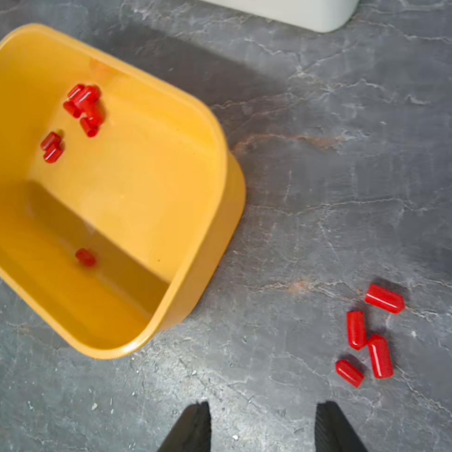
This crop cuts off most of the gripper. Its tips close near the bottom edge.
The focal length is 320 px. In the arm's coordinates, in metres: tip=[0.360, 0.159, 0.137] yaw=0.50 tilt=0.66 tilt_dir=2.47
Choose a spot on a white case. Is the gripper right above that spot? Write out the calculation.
White case: pixel (313, 3)
Where the gripper would land: (318, 355)
Offset right in the picture ~ 0.005 m
Offset up in the picture ~ 0.223 m
Picture right, in the arm's axes = (cos(yaw), sin(yaw)) = (cos(0.50), sin(0.50)) = (0.878, 0.479)
Picture up, in the arm's axes = (-sin(yaw), cos(yaw)) = (-0.479, 0.878)
Move = offset right * picture right + offset up * picture up = 0.005 * (0.878, 0.479) + 0.223 * (-0.479, 0.878) = (-0.102, 0.198) m
Target = tip + move = (0.360, 0.159) + (-0.102, 0.198) = (0.258, 0.357) m
Length of the move = sqrt((-0.102)**2 + 0.198**2) = 0.223 m
Lined up (within 0.02 m)? 0.223 >= 0.02, so no
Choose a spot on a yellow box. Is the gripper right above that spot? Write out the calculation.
Yellow box: pixel (138, 196)
Where the gripper would land: (318, 355)
Offset right in the picture ~ -0.151 m
Offset up in the picture ~ 0.116 m
Picture right, in the arm's axes = (cos(yaw), sin(yaw)) = (cos(0.50), sin(0.50)) = (0.878, 0.479)
Picture up, in the arm's axes = (-sin(yaw), cos(yaw)) = (-0.479, 0.878)
Move = offset right * picture right + offset up * picture up = -0.151 * (0.878, 0.479) + 0.116 * (-0.479, 0.878) = (-0.188, 0.030) m
Target = tip + move = (0.360, 0.159) + (-0.188, 0.030) = (0.172, 0.189) m
Length of the move = sqrt((-0.188)**2 + 0.030**2) = 0.190 m
Lined up (within 0.02 m)? 0.190 >= 0.02, so no
